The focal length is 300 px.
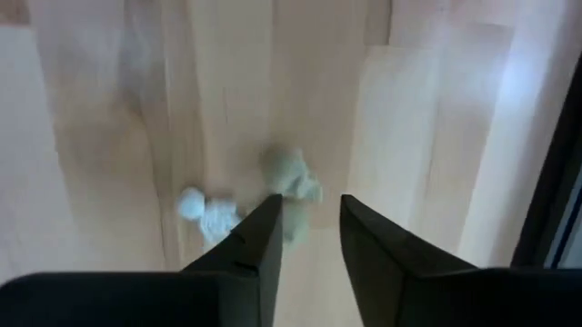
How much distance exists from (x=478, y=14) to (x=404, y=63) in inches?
1.88

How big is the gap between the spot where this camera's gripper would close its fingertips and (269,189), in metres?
0.046

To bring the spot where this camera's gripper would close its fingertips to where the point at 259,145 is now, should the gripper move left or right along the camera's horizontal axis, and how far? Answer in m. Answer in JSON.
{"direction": "left", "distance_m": 0.025}

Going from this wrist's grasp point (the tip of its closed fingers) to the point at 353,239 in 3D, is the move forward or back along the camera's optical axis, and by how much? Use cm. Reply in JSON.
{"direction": "back", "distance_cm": 2.0}

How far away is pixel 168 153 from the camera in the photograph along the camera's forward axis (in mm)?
133

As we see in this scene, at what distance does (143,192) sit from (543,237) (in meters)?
0.249

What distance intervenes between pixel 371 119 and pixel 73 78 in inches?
5.24

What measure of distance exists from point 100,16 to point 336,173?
0.123m

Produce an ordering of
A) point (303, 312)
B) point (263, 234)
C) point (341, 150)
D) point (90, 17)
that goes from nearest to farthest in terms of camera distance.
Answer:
point (263, 234)
point (90, 17)
point (341, 150)
point (303, 312)

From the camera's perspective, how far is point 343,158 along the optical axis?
0.156 m

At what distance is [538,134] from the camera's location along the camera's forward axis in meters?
0.188

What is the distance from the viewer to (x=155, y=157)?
0.132 meters

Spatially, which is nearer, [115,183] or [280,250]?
[280,250]

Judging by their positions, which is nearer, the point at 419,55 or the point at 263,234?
the point at 263,234

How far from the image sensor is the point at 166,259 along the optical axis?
148 millimetres

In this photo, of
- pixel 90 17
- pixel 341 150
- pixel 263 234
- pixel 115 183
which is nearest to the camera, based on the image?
pixel 263 234

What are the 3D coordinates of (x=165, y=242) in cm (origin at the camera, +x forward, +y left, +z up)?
(14.5, 6.1, -4.0)

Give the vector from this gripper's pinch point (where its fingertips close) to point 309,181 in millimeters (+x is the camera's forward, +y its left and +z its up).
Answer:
(45, 0, 8)

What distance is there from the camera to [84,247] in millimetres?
135

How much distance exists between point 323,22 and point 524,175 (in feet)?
0.559

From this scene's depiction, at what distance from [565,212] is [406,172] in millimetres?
110

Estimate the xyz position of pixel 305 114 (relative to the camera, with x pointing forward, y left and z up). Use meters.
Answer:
(0.144, -0.008, 0.022)

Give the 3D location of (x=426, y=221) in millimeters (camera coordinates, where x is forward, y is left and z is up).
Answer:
(185, -86, -38)

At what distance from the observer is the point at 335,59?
139 mm

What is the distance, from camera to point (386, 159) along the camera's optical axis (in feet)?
0.537

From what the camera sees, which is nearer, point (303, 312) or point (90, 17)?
point (90, 17)

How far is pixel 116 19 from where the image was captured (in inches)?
4.44
